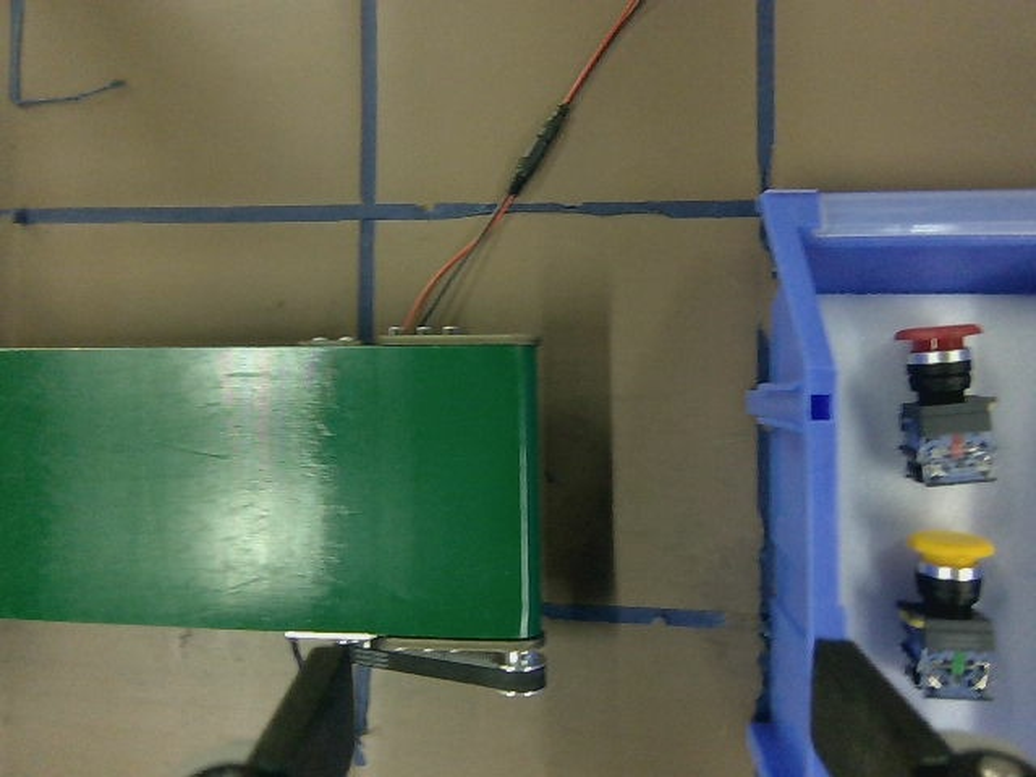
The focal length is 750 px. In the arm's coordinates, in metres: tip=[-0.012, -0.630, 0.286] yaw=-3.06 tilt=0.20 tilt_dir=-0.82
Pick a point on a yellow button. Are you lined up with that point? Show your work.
Yellow button: pixel (944, 549)
Spot straight below the gripper: (605, 516)
Gap right in the picture ~ 0.165 m
Gap up in the picture ~ -0.009 m
Picture right, in the arm's axes = (cos(yaw), sin(yaw)) = (cos(-3.06), sin(-3.06)) = (-0.997, -0.082)
Picture up, in the arm's axes = (-sin(yaw), cos(yaw)) = (0.082, -0.997)
Move = gap right * picture right + gap up * picture up = 0.165 * (-0.997, -0.082) + (-0.009) * (0.082, -0.997) = (-0.165, -0.005) m
Goal = tip + move = (-0.012, -0.630) + (-0.165, -0.005) = (-0.177, -0.635) m
Distance to move = sqrt((-0.165)**2 + (-0.005)**2) = 0.165 m
Lined up (within 0.02 m)? 0.165 >= 0.02, so no
